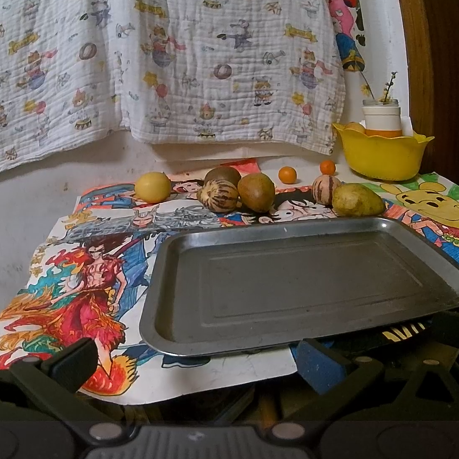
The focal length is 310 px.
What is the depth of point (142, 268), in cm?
34.7
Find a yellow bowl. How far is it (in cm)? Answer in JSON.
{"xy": [384, 156], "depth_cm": 49.2}
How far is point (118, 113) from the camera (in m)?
0.56
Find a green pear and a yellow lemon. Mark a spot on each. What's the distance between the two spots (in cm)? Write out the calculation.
Green pear: at (357, 199), depth ≈ 36.7 cm
Yellow lemon: at (152, 187), depth ≈ 51.5 cm
Difference across the image ≈ 29.1 cm
Depth difference = 51.5 - 36.7 = 14.8 cm
Distance = √(difference across the image² + depth difference²) = √(29.1² + 14.8²) = 32.6 cm
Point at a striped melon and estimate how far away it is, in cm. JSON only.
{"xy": [218, 197], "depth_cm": 43.6}
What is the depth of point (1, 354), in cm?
21.0
